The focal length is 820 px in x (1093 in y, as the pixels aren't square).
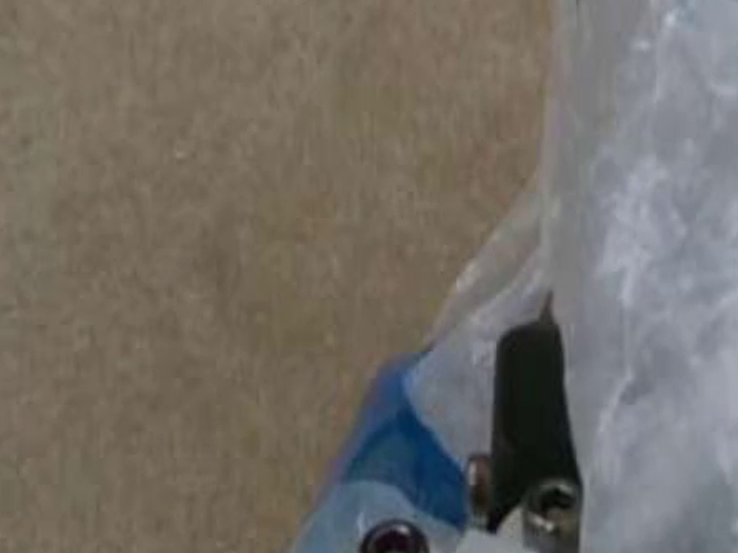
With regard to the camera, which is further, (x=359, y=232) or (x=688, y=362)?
(x=359, y=232)

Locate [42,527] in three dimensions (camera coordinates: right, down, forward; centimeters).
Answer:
(-12.8, 7.6, 35.5)

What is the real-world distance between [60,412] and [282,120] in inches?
5.83

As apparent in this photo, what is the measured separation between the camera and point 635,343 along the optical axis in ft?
0.32

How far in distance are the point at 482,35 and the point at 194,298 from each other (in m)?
0.20

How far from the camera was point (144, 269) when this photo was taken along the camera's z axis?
40.0 cm

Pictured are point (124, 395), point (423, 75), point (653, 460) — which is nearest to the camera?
point (653, 460)

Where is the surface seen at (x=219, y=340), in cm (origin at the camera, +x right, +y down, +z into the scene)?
(-6.6, 2.2, 39.1)

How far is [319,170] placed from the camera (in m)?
0.43

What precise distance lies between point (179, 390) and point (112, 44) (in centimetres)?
14.6

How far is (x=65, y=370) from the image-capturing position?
0.38 metres

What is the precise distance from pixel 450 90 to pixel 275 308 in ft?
0.45

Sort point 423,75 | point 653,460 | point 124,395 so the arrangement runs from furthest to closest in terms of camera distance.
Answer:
point 423,75 > point 124,395 > point 653,460

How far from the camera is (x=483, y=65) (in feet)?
1.53

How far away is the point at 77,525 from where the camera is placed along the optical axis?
0.36 metres

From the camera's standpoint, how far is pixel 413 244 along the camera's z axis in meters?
0.42

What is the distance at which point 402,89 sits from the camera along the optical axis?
0.46 metres

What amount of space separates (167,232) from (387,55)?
5.47 inches

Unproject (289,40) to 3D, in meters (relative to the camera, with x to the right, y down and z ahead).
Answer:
(-0.040, -0.094, 0.457)

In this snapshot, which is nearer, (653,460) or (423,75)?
(653,460)

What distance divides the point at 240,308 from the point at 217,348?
0.02 metres

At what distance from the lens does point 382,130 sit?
1.453ft
